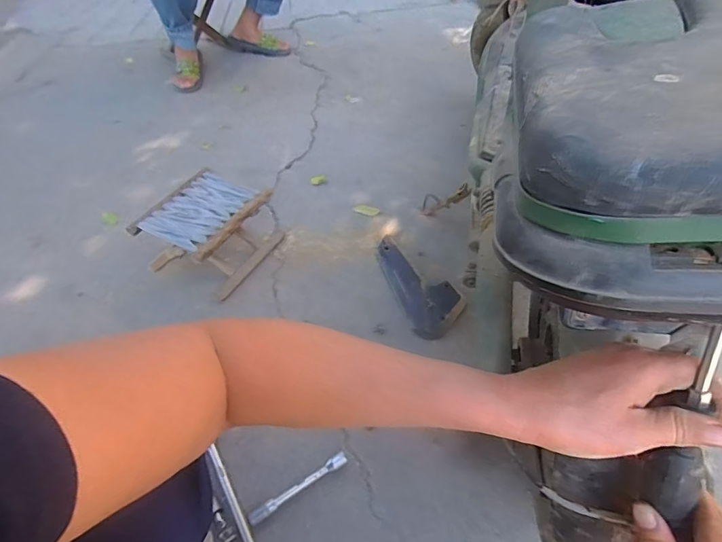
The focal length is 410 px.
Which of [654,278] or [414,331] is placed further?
[414,331]

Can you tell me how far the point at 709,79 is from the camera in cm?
20.1

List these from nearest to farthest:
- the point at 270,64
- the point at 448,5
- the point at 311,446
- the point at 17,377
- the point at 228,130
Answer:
the point at 17,377 → the point at 311,446 → the point at 228,130 → the point at 270,64 → the point at 448,5

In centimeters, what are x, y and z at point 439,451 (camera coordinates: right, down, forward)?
(12.7, 29.1, 66.7)

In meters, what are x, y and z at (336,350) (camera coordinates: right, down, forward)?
(-0.017, 0.056, 0.290)

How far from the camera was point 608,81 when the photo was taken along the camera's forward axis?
0.745 feet

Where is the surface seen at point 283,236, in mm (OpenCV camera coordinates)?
(-192, -85, 1023)

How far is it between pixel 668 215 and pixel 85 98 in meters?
1.891

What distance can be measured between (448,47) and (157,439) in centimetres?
177.9

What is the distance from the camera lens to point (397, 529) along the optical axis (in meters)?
0.603

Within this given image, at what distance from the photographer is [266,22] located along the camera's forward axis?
6.191 ft

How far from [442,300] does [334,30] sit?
5.238 ft

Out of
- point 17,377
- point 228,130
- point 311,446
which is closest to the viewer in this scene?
point 17,377

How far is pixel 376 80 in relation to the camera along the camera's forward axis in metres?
1.557

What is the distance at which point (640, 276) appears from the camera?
18.9 centimetres

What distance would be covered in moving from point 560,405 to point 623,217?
12.3 cm

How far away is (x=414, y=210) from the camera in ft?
3.476

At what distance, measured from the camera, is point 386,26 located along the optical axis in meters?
1.884

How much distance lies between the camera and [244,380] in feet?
0.913

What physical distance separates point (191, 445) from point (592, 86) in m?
0.311

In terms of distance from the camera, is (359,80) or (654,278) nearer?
(654,278)

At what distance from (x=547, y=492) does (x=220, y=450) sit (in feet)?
1.690

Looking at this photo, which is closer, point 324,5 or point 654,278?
point 654,278
